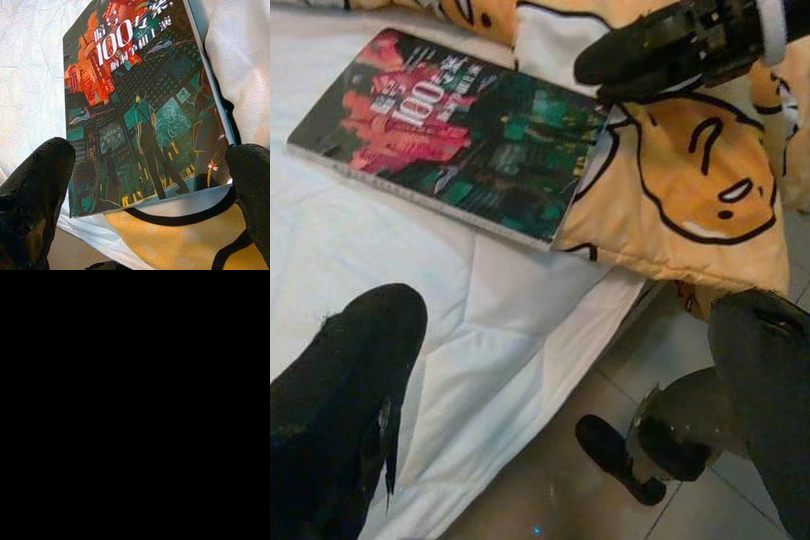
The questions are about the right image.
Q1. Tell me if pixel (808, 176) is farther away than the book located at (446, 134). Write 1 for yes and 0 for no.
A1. 1

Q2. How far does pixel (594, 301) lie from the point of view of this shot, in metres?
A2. 0.392 m

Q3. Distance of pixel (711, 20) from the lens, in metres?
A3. 0.260 m

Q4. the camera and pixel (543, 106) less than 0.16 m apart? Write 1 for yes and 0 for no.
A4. 0

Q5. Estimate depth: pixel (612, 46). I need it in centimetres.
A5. 28.2 cm

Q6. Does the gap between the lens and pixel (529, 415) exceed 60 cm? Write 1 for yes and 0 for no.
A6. 0

